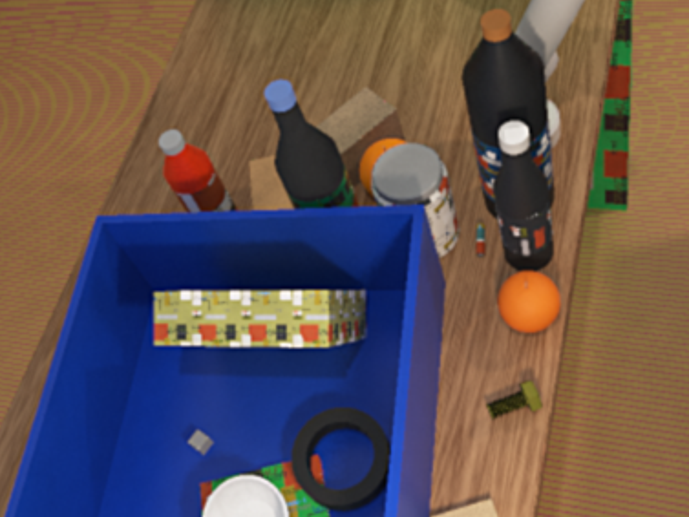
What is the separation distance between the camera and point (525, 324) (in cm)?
107.8

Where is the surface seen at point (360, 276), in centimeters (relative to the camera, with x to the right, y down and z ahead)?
(2.0, 2.2, 116.7)

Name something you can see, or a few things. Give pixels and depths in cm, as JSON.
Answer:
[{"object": "bolt", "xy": [516, 400], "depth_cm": 105.4}, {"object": "bottle", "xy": [505, 99], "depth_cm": 100.5}]

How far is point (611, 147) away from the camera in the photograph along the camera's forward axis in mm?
1799

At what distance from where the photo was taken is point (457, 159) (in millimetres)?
1274

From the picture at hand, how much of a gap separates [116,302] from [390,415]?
362 mm

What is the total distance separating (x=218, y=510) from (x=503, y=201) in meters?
0.461

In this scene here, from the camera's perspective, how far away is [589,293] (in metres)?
1.881

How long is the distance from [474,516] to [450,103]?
1.922 ft

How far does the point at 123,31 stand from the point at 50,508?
1876 millimetres

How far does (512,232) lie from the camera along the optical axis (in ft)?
3.592

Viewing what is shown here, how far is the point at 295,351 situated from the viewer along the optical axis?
1.170m

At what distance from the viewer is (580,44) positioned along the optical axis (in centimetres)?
133.2

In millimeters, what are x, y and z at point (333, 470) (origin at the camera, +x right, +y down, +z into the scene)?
(-13, 239, 1078)

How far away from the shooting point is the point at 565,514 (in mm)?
1670
